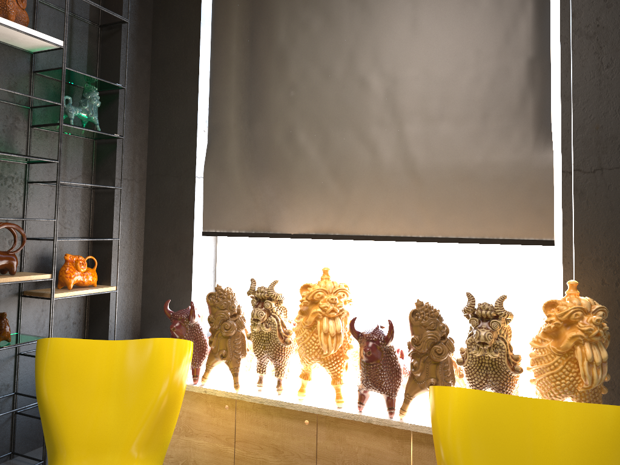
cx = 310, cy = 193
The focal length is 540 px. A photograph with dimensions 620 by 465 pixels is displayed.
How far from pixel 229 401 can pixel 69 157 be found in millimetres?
1888

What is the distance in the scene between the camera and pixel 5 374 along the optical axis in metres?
3.07

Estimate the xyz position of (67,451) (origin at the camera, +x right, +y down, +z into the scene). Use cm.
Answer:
(-95, 101, 209)

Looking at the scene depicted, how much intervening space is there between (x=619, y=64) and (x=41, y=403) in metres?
2.90

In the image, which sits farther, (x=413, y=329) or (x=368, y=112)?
(x=368, y=112)

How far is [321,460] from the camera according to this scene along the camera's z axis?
2.52 meters

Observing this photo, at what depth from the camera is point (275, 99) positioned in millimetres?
3434

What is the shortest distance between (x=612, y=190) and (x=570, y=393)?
945 millimetres

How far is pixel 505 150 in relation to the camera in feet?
9.33

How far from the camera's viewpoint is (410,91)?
3.09 meters

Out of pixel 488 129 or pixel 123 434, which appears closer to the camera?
pixel 123 434

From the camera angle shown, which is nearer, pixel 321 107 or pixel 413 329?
pixel 413 329

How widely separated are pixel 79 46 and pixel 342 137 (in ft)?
6.16

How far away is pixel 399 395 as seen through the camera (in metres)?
2.71

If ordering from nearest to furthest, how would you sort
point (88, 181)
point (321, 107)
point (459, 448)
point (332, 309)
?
point (459, 448), point (332, 309), point (321, 107), point (88, 181)

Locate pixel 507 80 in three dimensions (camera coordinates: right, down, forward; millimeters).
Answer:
(1057, -609, 2873)

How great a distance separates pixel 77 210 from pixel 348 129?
1865mm

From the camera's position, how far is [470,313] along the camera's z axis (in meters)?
2.28

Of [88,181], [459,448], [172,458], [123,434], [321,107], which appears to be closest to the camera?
[459,448]

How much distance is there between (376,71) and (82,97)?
188 centimetres

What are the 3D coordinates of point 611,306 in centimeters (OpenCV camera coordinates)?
(136, 51, 241)

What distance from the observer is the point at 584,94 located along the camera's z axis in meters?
2.51

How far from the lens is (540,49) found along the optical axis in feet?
9.26
